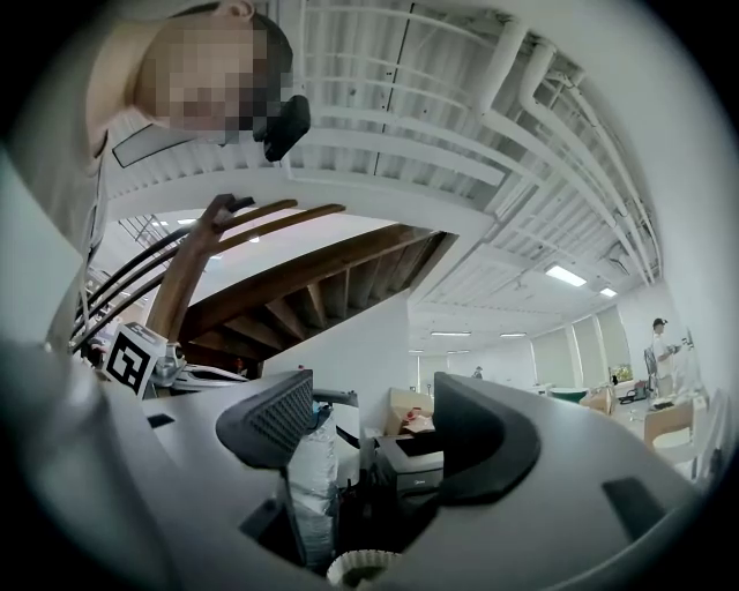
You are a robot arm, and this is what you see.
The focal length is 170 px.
Q: the point at (390, 386) vs the point at (471, 276), which is further away
A: The point at (471, 276).
Q: Tell me how far into the scene the point at (416, 266) sits, measured from the camera. Round it.
A: Approx. 208 cm.
Q: If I'm looking through this camera, how far away is the point at (366, 352)? Round it.
A: Approx. 209 cm.
